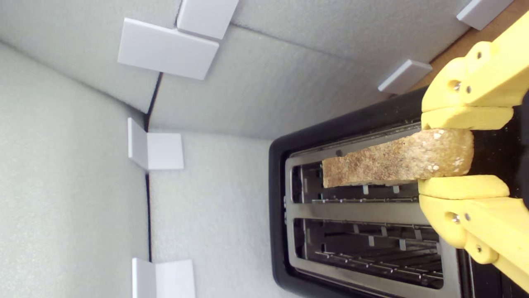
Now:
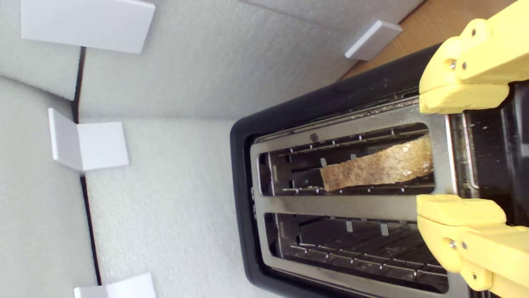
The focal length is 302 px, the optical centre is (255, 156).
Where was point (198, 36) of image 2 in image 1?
[250, 67]
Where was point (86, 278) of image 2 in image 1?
[142, 254]
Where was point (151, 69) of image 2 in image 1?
[210, 92]
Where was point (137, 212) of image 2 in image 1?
[186, 208]
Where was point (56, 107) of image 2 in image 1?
[134, 118]
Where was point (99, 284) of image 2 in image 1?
[150, 261]
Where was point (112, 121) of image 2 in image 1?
[173, 133]
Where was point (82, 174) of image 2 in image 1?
[147, 172]
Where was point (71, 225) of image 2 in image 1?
[135, 211]
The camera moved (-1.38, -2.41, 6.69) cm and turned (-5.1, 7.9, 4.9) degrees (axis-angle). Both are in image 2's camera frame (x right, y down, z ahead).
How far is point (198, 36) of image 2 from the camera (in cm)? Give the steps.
Match in image 1: (250, 67)
Lens distortion: small
Corrected for the turn = (250, 67) rotated by (5.1, -7.9, -4.9) degrees = (198, 38)
Parallax in y = 38 − 36 = 2 px, too small to triangulate
Estimated depth ≈ 37.4 cm
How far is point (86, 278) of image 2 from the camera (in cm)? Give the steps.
Match in image 1: (142, 254)
Lens distortion: small
Corrected for the turn = (142, 254) rotated by (5.1, -7.9, -4.9) degrees = (104, 241)
Parallax in y = 241 − 278 = -37 px
Pixels from centre = 241 − 156 = 85 px
Depth = (focal length × move down − pixels from centre × move ahead) ÷ parallax = (302 × (-2.41) − 85 × 6.69) ÷ (-37) = (-727.82 − 568.65) ÷ (-37) = -1296.47 ÷ (-37) = 35.0 cm
